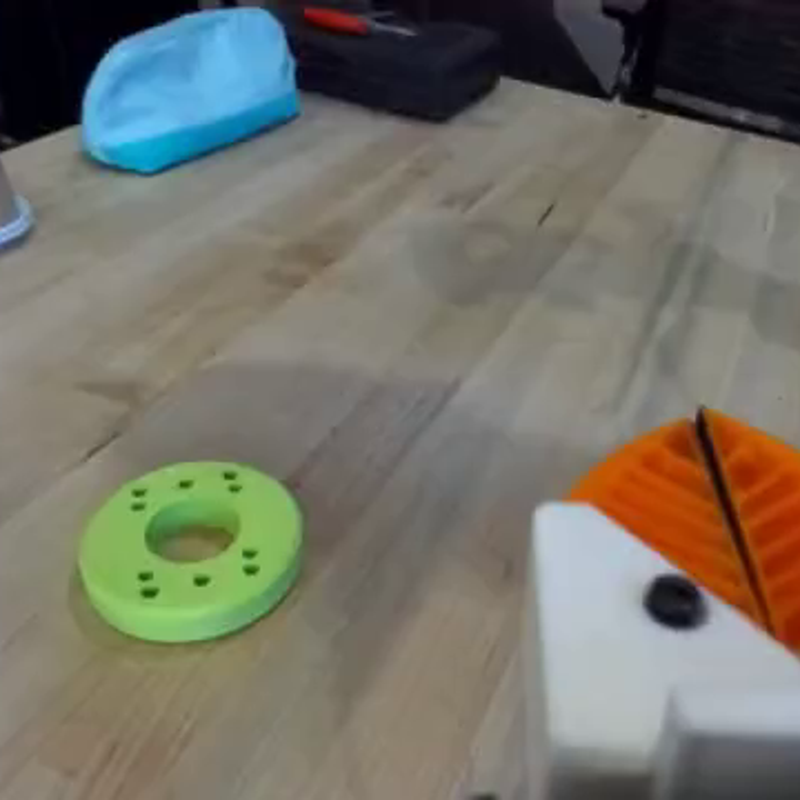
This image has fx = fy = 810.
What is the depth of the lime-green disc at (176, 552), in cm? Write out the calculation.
Physical span ≈ 8.5 cm
Edge pixels: (81, 552), (298, 552)
Span in pixels = 298 - 81 = 217 px
Depth = focal length × physical span / span in pixels = 810 × 8.5 / 217 = 31.7 cm
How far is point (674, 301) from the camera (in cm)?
58.0
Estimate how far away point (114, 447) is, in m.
0.400
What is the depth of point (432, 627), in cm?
33.7
